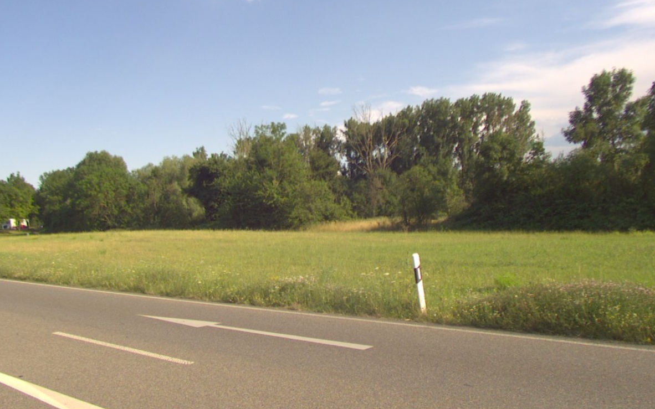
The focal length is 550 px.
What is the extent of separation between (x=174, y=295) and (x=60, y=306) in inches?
99.6

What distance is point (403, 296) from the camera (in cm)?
964

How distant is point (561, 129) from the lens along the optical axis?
46.7 metres

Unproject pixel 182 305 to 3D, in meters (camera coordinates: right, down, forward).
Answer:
(-3.00, 2.02, 11.07)

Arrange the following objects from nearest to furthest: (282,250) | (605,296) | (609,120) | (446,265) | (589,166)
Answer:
(605,296) → (446,265) → (282,250) → (589,166) → (609,120)

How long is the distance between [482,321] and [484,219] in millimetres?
39280

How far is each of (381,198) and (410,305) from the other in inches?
2821

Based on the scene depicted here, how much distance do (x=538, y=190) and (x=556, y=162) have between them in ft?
7.49

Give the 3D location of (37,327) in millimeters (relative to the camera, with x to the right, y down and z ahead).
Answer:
(-4646, 1916, 8401)

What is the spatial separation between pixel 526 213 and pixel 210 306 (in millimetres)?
36051

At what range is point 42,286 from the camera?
633 inches

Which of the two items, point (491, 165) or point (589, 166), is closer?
point (589, 166)

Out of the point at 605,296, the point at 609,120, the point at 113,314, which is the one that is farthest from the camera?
the point at 609,120

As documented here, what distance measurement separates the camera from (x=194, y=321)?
8991 mm

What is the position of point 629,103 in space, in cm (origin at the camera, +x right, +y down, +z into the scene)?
(2267, -740, 4469)

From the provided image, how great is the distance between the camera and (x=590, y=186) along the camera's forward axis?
39.8 metres

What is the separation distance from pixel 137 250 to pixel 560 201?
2969 cm

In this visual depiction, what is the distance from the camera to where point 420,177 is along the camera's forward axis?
4780 centimetres

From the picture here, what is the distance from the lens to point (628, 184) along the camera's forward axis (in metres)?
38.7

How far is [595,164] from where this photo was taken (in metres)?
42.2

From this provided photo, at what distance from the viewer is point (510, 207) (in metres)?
44.2

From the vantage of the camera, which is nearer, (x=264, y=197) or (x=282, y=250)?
(x=282, y=250)

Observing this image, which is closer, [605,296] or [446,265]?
[605,296]
